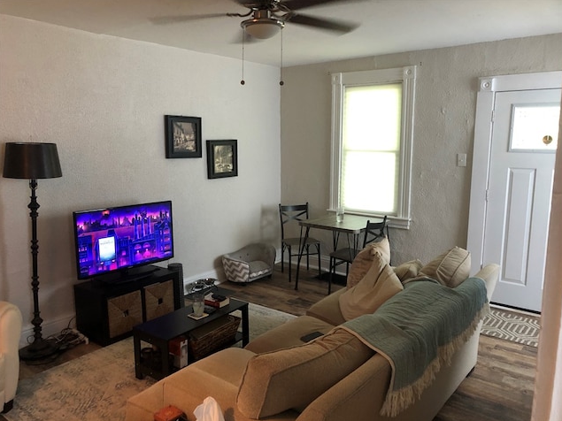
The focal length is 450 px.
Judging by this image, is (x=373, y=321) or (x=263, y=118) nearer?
(x=373, y=321)

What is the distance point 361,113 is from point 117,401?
146 inches

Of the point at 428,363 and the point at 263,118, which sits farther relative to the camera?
the point at 263,118

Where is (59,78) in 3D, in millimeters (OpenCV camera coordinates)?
(-1713, -1024, 3453)

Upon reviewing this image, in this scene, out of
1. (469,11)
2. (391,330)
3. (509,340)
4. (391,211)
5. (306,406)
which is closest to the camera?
(306,406)

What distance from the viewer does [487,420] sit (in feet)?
8.54

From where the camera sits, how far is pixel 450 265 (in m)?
2.77

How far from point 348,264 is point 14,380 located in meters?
3.13

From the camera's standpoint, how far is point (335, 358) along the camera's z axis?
67.7 inches

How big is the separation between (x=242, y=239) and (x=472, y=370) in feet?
9.68

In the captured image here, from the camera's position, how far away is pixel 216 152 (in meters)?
4.83

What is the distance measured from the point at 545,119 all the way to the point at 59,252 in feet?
13.9

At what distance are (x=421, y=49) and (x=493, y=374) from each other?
301 centimetres

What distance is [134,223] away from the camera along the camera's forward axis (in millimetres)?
3816

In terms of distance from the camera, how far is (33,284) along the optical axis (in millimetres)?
3269

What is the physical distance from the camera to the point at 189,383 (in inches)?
75.4

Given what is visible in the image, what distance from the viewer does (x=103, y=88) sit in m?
3.75

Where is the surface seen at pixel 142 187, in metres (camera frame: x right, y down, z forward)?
(-1.29, -0.22, 4.15)

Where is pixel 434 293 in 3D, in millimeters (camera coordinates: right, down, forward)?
(832, 447, 2407)

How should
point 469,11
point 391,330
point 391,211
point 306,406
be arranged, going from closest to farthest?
point 306,406
point 391,330
point 469,11
point 391,211

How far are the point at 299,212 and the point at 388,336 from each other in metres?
3.76

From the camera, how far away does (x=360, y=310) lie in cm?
286

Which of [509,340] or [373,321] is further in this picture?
[509,340]
